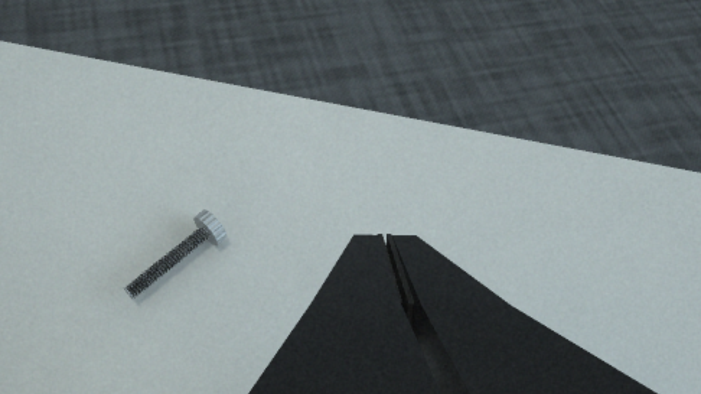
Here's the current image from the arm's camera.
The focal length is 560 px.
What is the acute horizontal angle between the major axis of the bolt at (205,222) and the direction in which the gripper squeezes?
47 deg.
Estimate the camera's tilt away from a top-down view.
31 deg.
